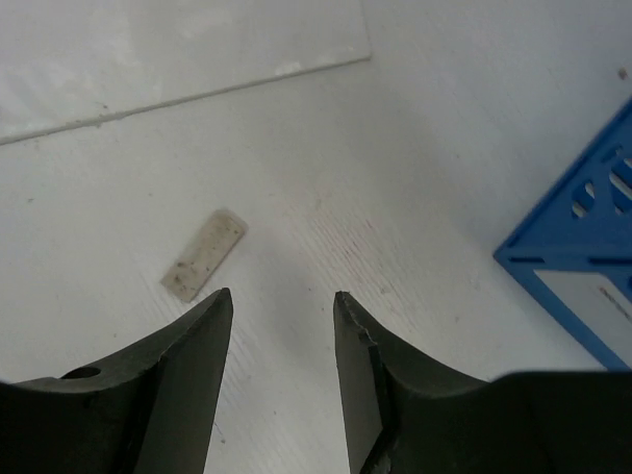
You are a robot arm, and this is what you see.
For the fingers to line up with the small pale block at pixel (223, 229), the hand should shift 37 mm left.
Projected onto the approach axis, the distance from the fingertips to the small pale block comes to 77 mm.
